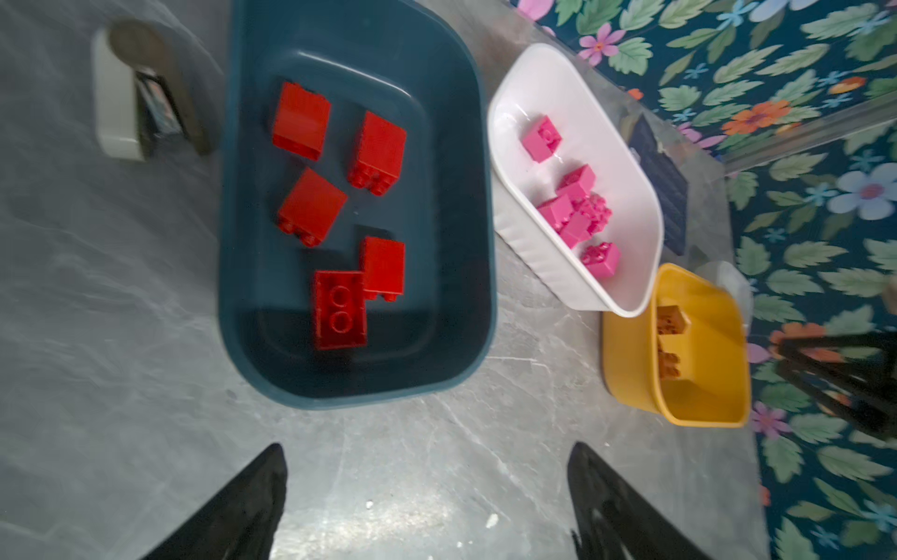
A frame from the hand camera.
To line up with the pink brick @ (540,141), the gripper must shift right.
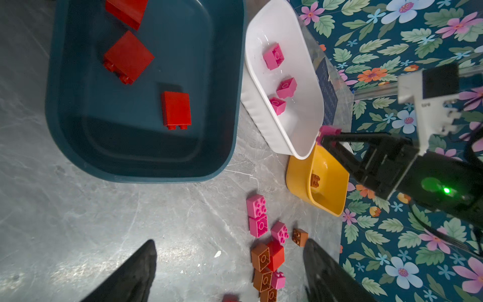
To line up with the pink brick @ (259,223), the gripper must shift right.
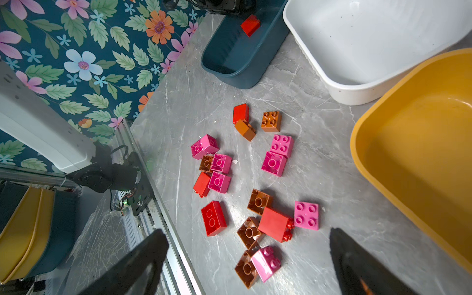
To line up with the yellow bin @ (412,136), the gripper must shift right.
